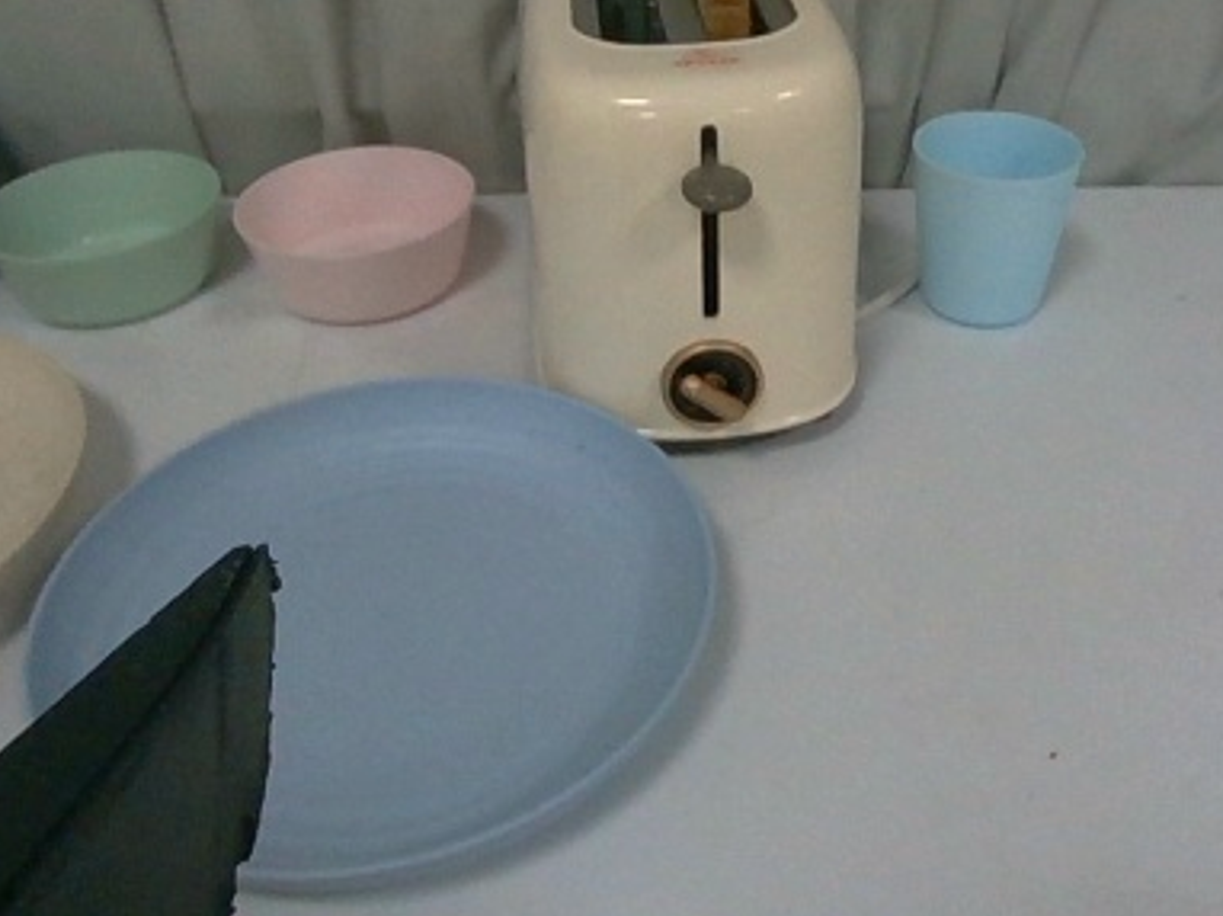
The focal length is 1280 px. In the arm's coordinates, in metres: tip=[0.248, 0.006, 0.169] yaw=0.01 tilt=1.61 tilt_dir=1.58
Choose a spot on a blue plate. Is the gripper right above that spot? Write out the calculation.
Blue plate: pixel (385, 606)
Where the gripper would land: below the image
Error right in the image ≈ -0.105 m
Error up in the image ≈ 0.265 m
Image right, in the arm's axes = (cos(yaw), sin(yaw)) = (cos(0.01), sin(0.01)) = (1.000, 0.010)
Image up, in the arm's axes = (-sin(yaw), cos(yaw)) = (-0.010, 1.000)
Move = error right × image right + error up × image up = -0.105 × (1.000, 0.010) + 0.265 × (-0.010, 1.000) = (-0.108, 0.264) m
New position = tip + move = (0.248, 0.006) + (-0.108, 0.264) = (0.140, 0.270) m
Length of the move = √((-0.108)² + 0.264²) = 0.285 m
Lined up (within 0.02 m)? 0.285 ≥ 0.02, so no
